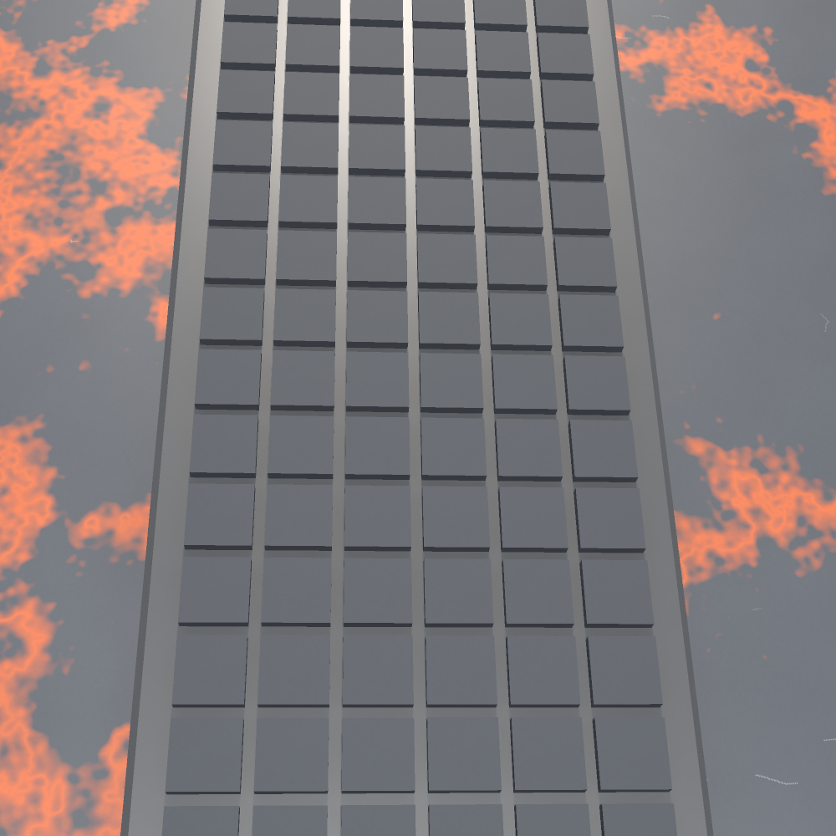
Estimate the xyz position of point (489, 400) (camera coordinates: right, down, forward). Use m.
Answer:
(0.018, -0.005, 0.321)

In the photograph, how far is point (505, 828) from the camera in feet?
0.89

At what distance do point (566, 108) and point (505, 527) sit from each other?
5.33 inches

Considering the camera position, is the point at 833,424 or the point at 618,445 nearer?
the point at 618,445

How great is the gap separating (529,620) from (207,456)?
88 millimetres

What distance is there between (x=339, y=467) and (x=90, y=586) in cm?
6.8

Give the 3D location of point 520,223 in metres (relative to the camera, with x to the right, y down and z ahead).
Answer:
(0.028, -0.054, 0.344)

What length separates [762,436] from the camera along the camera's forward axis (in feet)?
1.10

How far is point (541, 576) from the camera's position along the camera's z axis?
0.971ft

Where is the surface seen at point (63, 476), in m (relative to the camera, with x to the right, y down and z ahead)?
(-0.091, 0.015, 0.319)

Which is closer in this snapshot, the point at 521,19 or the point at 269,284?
the point at 269,284

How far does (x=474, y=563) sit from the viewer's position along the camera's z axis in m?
0.30

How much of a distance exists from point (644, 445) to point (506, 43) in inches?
5.38

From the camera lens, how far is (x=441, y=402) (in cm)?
31.6

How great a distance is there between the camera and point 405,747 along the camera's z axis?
0.28 m

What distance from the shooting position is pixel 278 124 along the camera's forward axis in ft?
1.18

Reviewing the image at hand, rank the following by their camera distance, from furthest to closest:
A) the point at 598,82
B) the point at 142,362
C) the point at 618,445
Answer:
the point at 598,82 → the point at 142,362 → the point at 618,445

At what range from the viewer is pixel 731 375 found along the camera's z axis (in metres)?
0.34

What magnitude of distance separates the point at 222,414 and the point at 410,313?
0.06 meters

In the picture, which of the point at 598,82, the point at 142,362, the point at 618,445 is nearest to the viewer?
the point at 618,445

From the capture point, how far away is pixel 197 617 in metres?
0.29

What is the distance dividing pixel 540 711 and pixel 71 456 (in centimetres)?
13.6
